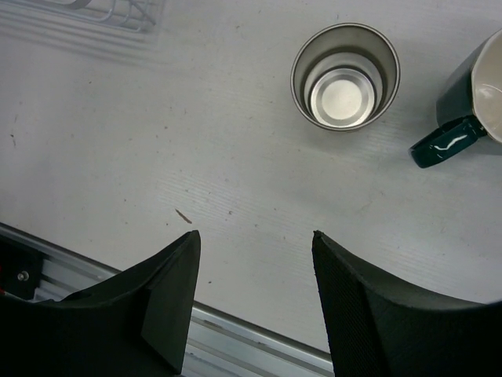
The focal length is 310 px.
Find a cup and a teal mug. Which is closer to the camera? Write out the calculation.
Cup: pixel (346, 72), depth ≈ 29.5 cm
Teal mug: pixel (469, 102), depth ≈ 18.6 cm
Compare the depths: 18.6 < 29.5
Answer: teal mug
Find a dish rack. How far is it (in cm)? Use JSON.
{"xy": [126, 15], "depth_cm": 35.0}
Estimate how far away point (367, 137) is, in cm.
29.5
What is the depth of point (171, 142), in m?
0.348
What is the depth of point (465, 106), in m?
0.195
